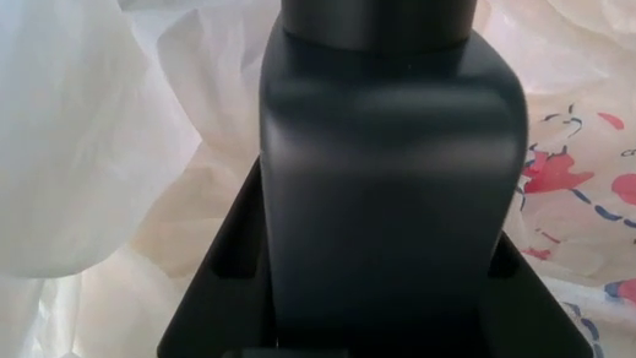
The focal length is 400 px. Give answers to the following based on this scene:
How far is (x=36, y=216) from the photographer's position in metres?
0.15

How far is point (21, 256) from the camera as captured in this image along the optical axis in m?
0.14

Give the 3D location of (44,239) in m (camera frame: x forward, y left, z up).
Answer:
(0.148, 0.100, -0.022)

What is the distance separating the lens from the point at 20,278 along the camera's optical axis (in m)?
0.14

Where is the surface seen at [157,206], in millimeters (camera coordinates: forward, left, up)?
(163, 64, -11)

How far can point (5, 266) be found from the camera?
14.1cm

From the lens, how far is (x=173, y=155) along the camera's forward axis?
0.17m

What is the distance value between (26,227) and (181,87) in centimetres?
7.6

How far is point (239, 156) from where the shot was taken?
6.76 inches

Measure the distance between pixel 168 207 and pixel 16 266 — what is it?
0.177 ft

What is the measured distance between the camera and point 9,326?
13.5cm

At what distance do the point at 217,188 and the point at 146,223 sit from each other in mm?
31

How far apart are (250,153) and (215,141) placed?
1.7 centimetres

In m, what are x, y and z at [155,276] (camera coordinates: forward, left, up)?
(0.148, 0.059, -0.036)

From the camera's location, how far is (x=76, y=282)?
5.76 inches

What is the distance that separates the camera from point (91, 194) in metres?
0.15
